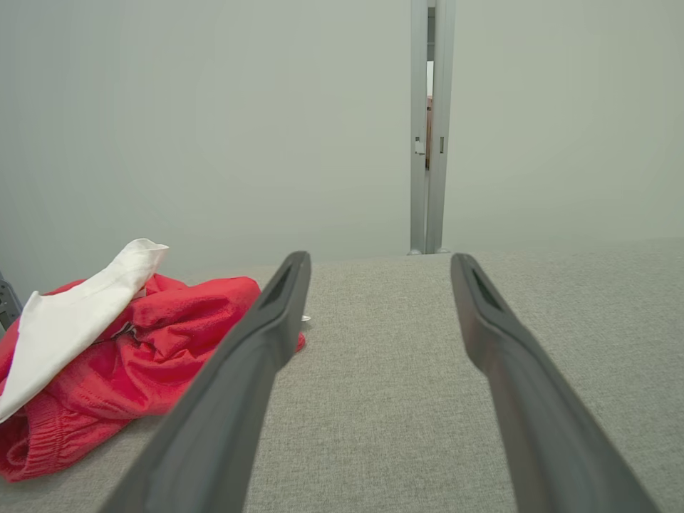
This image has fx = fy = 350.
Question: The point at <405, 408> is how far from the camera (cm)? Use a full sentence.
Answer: The range from the camera to the point at <405, 408> is 26.8 cm.

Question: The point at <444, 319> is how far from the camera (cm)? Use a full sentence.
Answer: The depth at the point at <444, 319> is 35.8 cm.

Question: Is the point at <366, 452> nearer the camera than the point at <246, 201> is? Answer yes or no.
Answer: Yes.

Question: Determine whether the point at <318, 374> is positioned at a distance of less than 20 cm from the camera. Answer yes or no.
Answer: No.

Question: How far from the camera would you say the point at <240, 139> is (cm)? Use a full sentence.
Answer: From where the picture was taken, the point at <240, 139> is about 72.6 cm away.

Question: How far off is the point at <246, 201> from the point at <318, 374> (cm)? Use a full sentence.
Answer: The actual distance between the point at <318, 374> and the point at <246, 201> is close to 56.2 cm.

